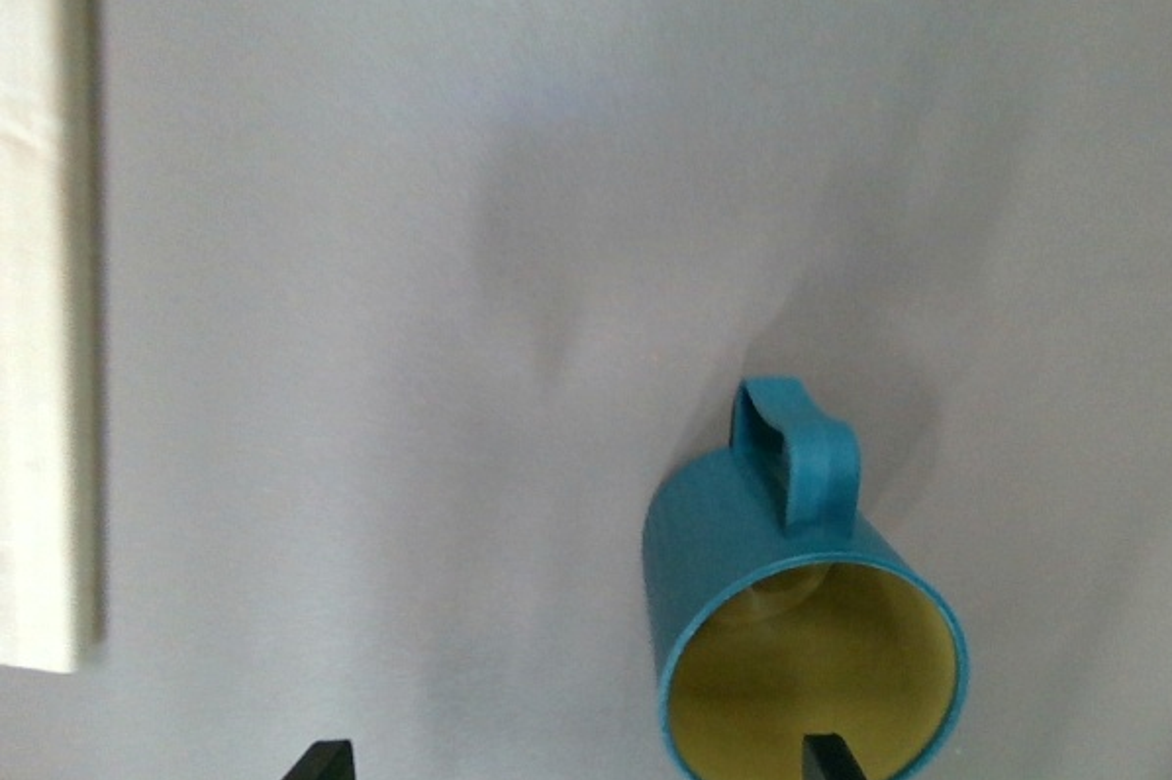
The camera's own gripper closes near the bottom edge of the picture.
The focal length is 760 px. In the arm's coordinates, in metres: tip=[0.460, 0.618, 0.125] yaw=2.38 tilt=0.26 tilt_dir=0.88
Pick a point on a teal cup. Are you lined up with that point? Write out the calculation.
Teal cup: pixel (804, 624)
Where the gripper would land: (591, 520)
Error right in the picture: about 0.074 m
Error up in the picture: about -0.031 m
Picture right, in the arm's axes = (cos(yaw), sin(yaw)) = (cos(2.38), sin(2.38)) = (-0.724, 0.690)
Picture up, in the arm's axes = (-sin(yaw), cos(yaw)) = (-0.690, -0.724)
Move = error right * picture right + error up * picture up = 0.074 * (-0.724, 0.690) + (-0.031) * (-0.690, -0.724) = (-0.032, 0.074) m
Target = tip + move = (0.460, 0.618) + (-0.032, 0.074) = (0.428, 0.692) m
Length of the move = sqrt((-0.032)^2 + 0.074^2) = 0.081 m
Lined up (within 0.02 m)? 0.081 >= 0.02, so no
